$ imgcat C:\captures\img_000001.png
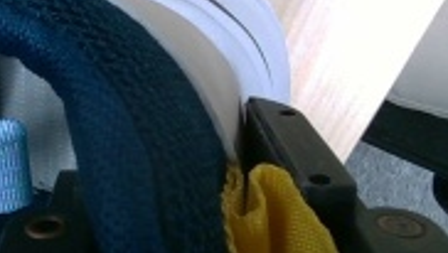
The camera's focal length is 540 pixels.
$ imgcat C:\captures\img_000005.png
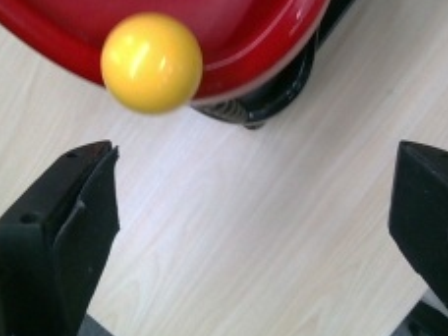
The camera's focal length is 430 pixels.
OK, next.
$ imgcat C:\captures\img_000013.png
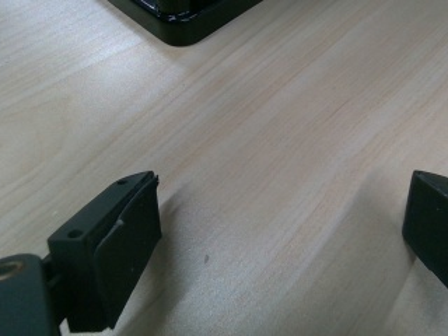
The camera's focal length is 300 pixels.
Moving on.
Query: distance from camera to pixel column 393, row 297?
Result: 8.9 centimetres
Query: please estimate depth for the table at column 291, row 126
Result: 12.2 centimetres
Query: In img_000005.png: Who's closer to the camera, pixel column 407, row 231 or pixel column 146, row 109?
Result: pixel column 407, row 231
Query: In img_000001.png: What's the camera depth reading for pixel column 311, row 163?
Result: 8.8 centimetres
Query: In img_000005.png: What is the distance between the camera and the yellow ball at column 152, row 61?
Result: 12.1 centimetres
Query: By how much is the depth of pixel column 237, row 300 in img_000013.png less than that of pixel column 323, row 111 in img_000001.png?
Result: 15.2 centimetres
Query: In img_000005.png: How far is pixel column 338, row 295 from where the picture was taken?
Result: 46.9 centimetres
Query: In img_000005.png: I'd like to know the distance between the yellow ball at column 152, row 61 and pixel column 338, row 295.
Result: 41.2 centimetres
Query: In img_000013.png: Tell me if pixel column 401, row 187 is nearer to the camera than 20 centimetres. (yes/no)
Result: yes
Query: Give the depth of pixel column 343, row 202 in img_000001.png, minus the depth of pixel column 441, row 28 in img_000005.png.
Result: -35.0 centimetres
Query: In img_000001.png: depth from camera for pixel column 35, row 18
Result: 7.4 centimetres
